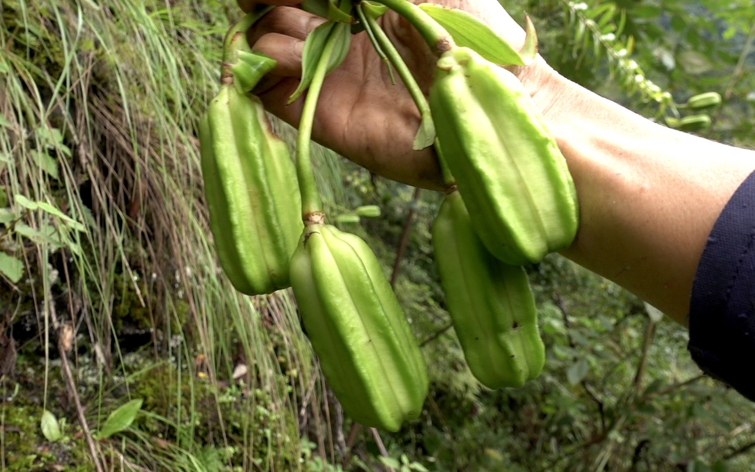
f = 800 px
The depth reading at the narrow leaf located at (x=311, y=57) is 307 mm.
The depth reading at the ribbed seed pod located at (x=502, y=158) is 273 mm.
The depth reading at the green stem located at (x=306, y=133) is 291 mm.
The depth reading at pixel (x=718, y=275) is 281 mm.
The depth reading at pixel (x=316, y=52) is 310 mm.
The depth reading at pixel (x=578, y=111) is 358 mm.
